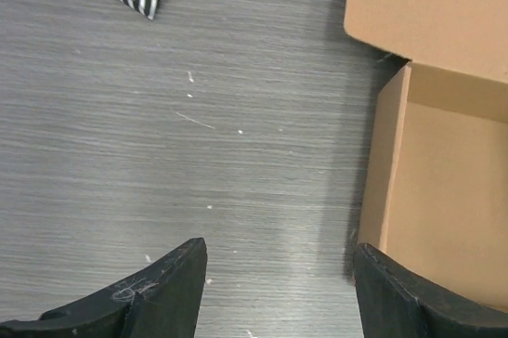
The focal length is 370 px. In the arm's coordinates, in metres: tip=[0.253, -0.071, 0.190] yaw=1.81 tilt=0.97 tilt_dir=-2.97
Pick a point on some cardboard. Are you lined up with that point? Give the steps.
Cardboard: pixel (472, 191)
Where the gripper would land if it went straight down: (259, 238)
Offset right in the picture: about 0.204 m
Offset up in the picture: about 0.046 m
Picture right, in the arm's axes = (cos(yaw), sin(yaw)) = (cos(1.81), sin(1.81)) = (-0.237, 0.972)
Picture up, in the arm's axes = (-sin(yaw), cos(yaw)) = (-0.972, -0.237)
Move = offset right * picture right + offset up * picture up = 0.204 * (-0.237, 0.972) + 0.046 * (-0.972, -0.237) = (-0.093, 0.187) m
Target = tip + move = (0.253, -0.071) + (-0.093, 0.187) = (0.160, 0.116) m
Length of the move = sqrt((-0.093)^2 + 0.187^2) = 0.209 m
Lined up (within 0.02 m)? 0.209 >= 0.02, so no
